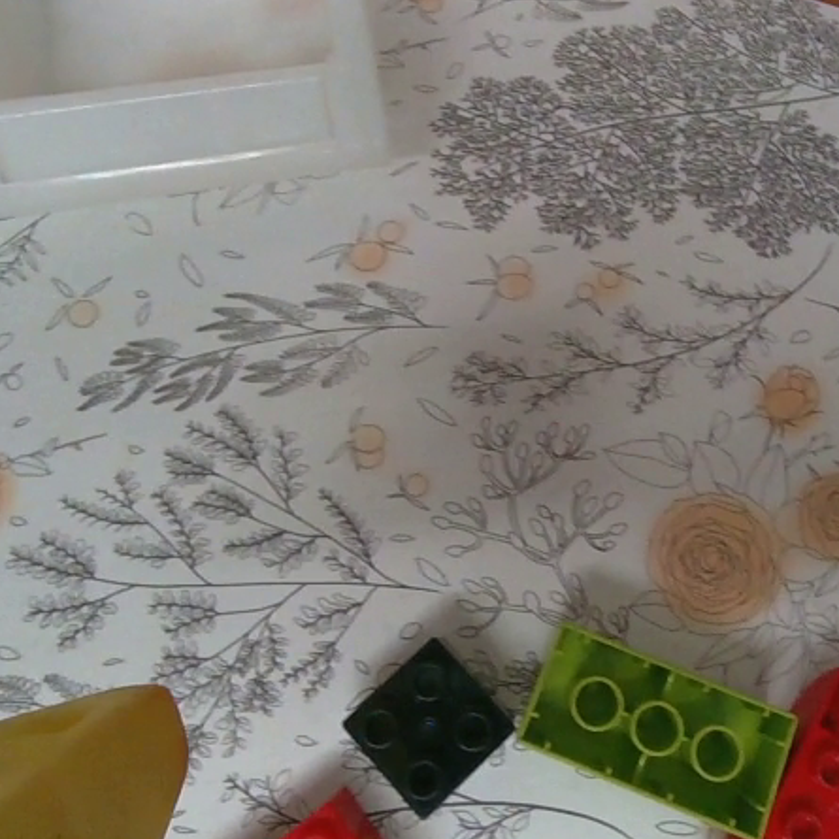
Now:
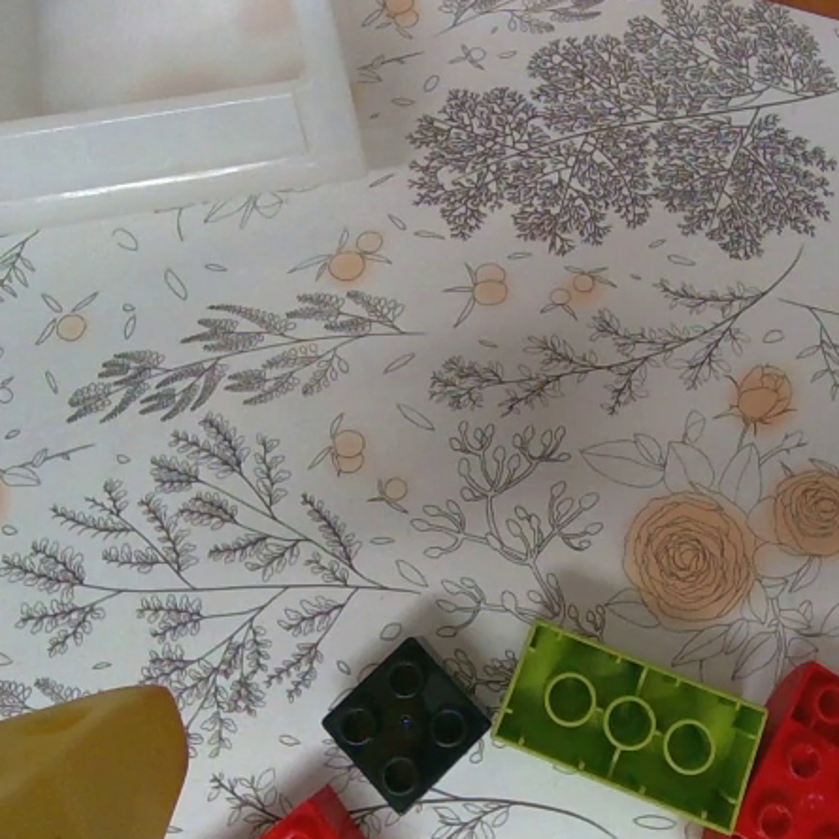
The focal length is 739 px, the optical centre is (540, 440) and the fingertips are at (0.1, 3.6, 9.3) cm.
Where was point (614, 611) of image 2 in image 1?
[638, 613]
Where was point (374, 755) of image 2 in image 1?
[396, 758]
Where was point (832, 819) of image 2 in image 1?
out of view
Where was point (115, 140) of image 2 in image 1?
[131, 121]
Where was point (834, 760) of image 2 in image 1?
out of view
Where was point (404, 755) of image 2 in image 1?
[428, 758]
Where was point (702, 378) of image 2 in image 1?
[728, 377]
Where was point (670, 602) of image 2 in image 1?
[694, 605]
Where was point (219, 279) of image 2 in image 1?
[236, 267]
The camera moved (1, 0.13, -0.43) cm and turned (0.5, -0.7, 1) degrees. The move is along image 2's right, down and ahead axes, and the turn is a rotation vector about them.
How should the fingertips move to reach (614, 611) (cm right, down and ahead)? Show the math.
Same point in image 1: (638, 613)
Lens distortion: small
Without the rotation = (638, 613) rotated by (-0.5, 0.7, -1) degrees = (650, 618)
Disparity in x = 650 − 614 = 36 px
Pixels from centre = 650 − 540 = 110 px
Depth = (focal length × move right − pixels from centre × move ahead) / disparity = (739 × 1 − 110 × (-0.43)) / 36 = (739 − (-47.3)) / 36 = 786.3 / 36 = 21.8 cm
Right of the camera = (x − centre x) × depth / focal length = (614 − 540) × 21.8 / 739 = 2.2 cm
Down from the camera = (y − centre y) × depth / focal length = (611 − 440) × 21.8 / 739 = 5.0 cm
From the fingertips = (right, down, depth) − fingertips = (2.2, 5.0, 21.8) − (0.1, 3.6, 9.3) = (2.1, 1.4, 12.5) cm
Would closing now pinch that exact spot? no
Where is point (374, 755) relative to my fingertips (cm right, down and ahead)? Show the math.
Same point in image 1: (396, 758)
Lens distortion: small
Without the rotation = (396, 758) rotated by (-0.5, 0.7, -1) degrees = (410, 767)
Disparity in x = 410 − 374 = 36 px
Pixels from centre = 410 − 540 = -130 px
Depth = (focal length × move right − pixels from centre × move ahead) / disparity = (739 × 1 − (-130) × (-0.43)) / 36 = (739 − 55.9) / 36 = 683.1 / 36 = 19.0 cm
Right of the camera = (x − centre x) × depth / focal length = (374 − 540) × 19.0 / 739 = -4.3 cm
Down from the camera = (y − centre y) × depth / focal length = (755 − 440) × 19.0 / 739 = 8.1 cm
From the fingertips = (right, down, depth) − fingertips = (-4.3, 8.1, 19.0) − (0.1, 3.6, 9.3) = (-4.4, 4.5, 9.7) cm
Would closing now pinch that exact spot? no
